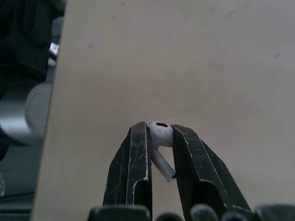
Camera-to-white earbud seen at [160, 134] range?
0.09 m
what is distance of the spot at pixel [214, 81] to the camera
0.12 m
What's the distance from my viewpoint to the spot at pixel [53, 116]?
0.11 m
closer to camera: the spot at pixel [50, 144] or the spot at pixel [211, 164]?
the spot at pixel [211, 164]
Depth of the spot at pixel [78, 81] from the viewer?
0.11 m
Let me know the depth of the spot at pixel [128, 60].
0.12 m
Estimate the camera's range to the spot at pixel [55, 105].
0.11 m
Estimate the true distance between the white earbud seen at [160, 134] and the spot at pixel [128, 60].
0.06 m
